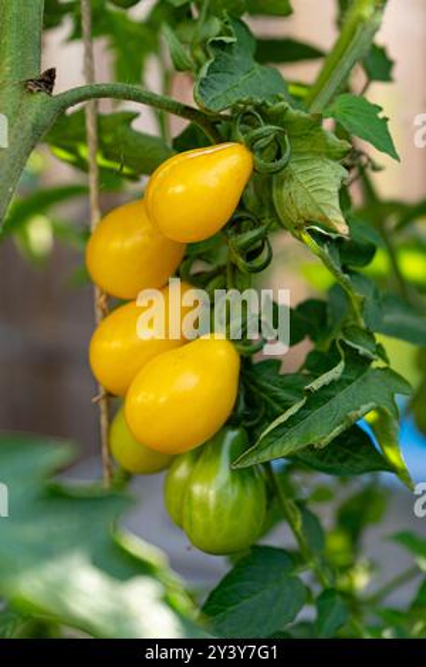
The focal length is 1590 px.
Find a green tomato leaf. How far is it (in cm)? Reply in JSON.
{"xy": [327, 412], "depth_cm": 52.7}
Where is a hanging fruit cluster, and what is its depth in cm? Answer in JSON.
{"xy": [175, 365], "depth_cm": 54.4}
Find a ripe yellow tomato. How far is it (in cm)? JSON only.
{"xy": [183, 395], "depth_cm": 53.8}
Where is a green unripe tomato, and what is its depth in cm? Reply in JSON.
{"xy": [217, 495], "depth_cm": 55.5}
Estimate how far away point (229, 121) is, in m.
0.55
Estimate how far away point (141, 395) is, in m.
0.55
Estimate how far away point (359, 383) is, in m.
0.54
